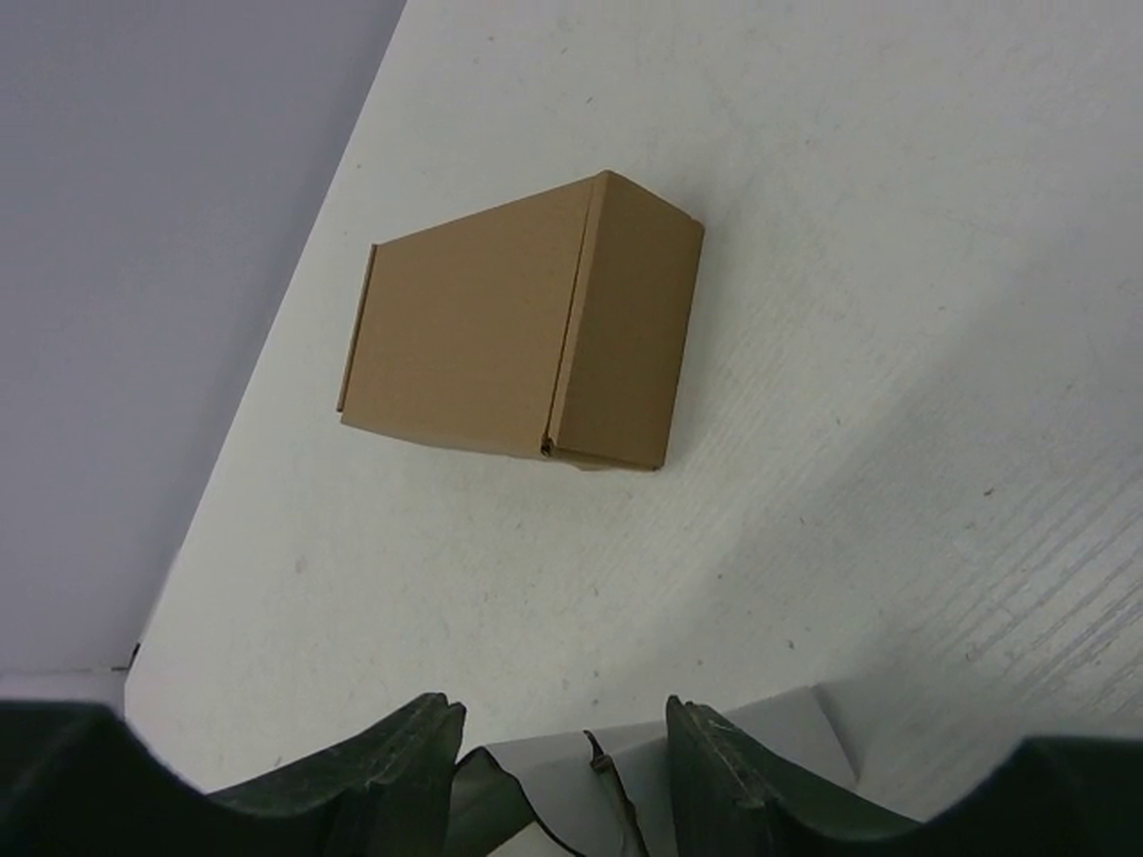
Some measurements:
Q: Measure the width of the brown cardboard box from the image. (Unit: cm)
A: Around 9.2 centimeters, I'd say.
